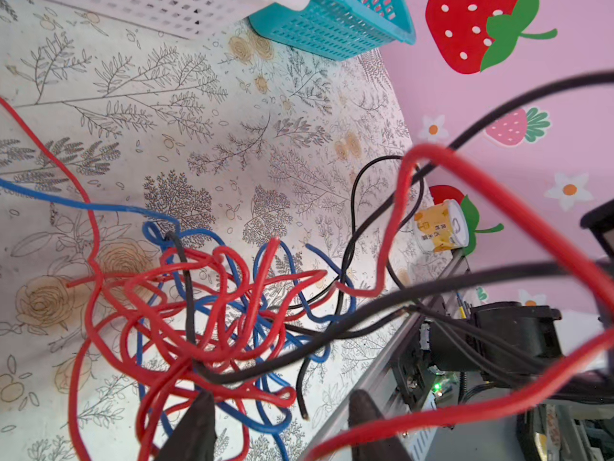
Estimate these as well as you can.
From this vantage point, how far off is the spot at pixel (502, 145), in centimetres? No need to be exact.
63
How far does the spot at pixel (107, 159) lie from the point of view of this shot, in centimetres? No need to be exact.
21
At what distance from the camera does the spot at pixel (137, 204) appear, in centimetres? No need to be exact.
21
Tell me the distance from the viewpoint to the spot at pixel (237, 38). In centimetres, please. No need to be exact.
33
